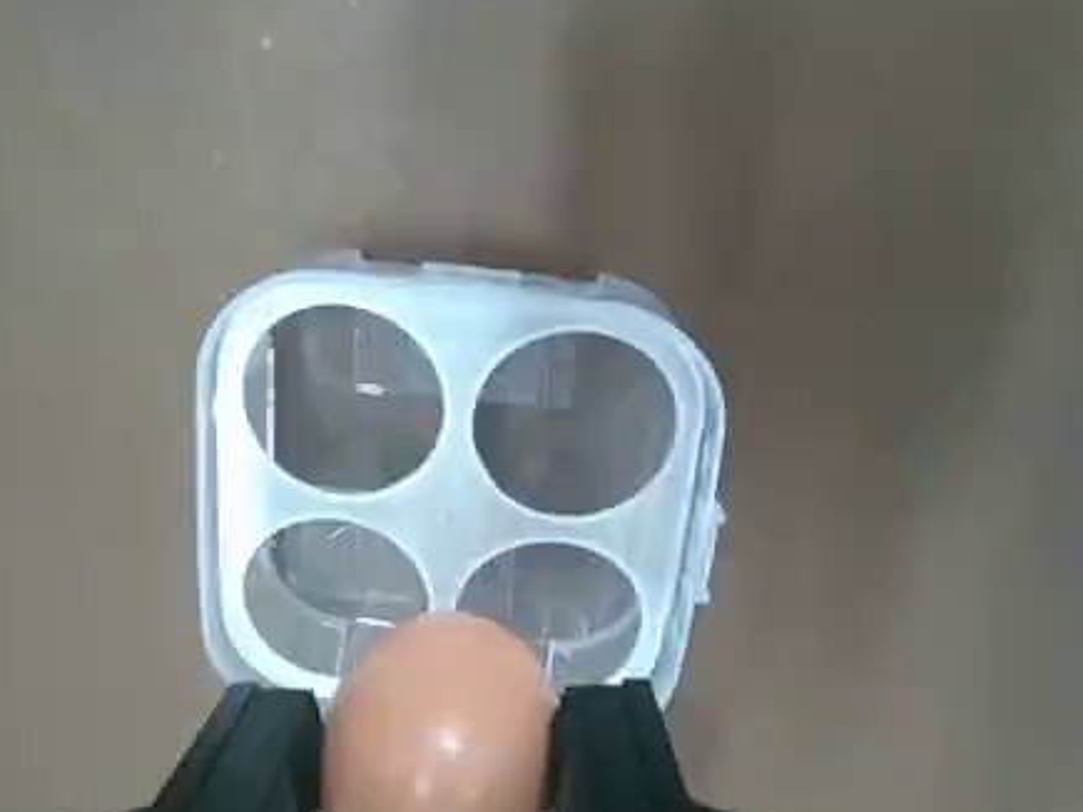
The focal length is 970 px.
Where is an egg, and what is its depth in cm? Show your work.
Pixel: (436, 731)
Endpoints: (323, 757), (544, 773)
Span in the image = √((544 - 323)² + (773 - 757)²) = 222 px
Real span ≈ 2.9 cm
Distance = focal length × real span / span in the image = 970 × 2.9 / 222 = 12.7 cm
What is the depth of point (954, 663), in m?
0.242
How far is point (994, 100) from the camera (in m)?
0.197
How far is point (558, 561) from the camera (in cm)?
22.2
